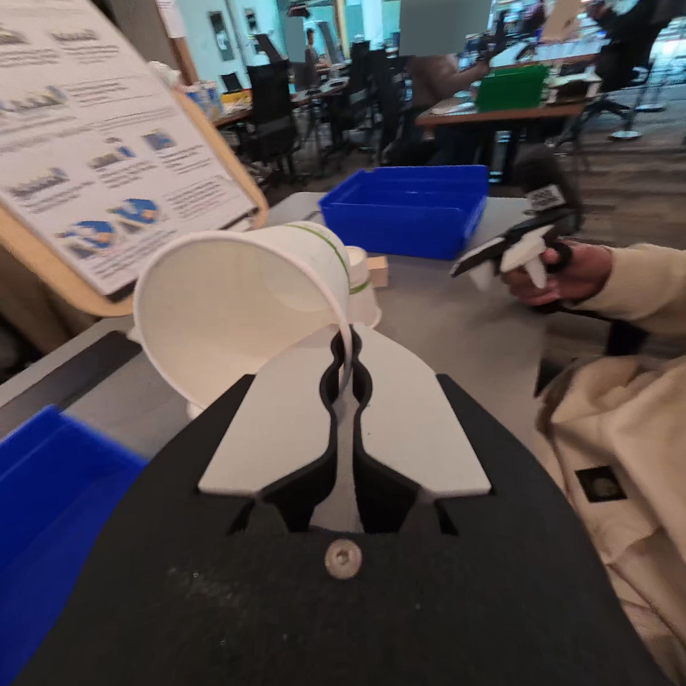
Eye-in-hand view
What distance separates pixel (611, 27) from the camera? 2685 mm or so.
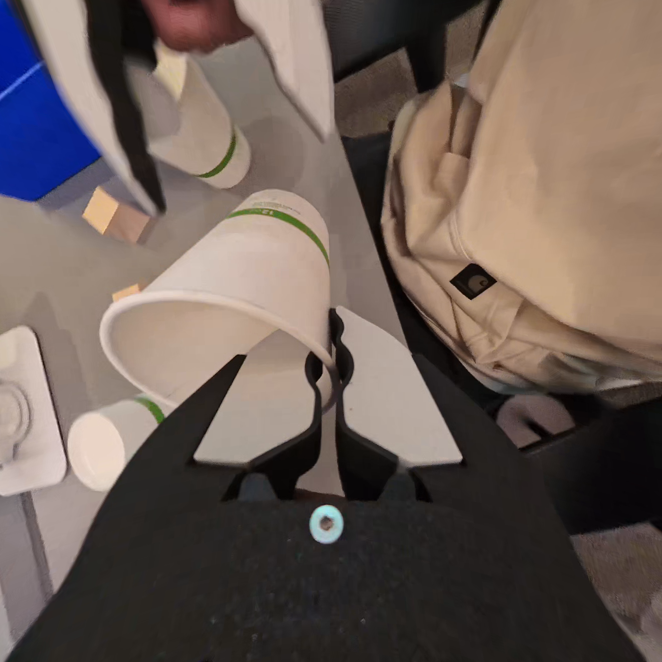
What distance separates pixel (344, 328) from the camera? 110 mm or so.
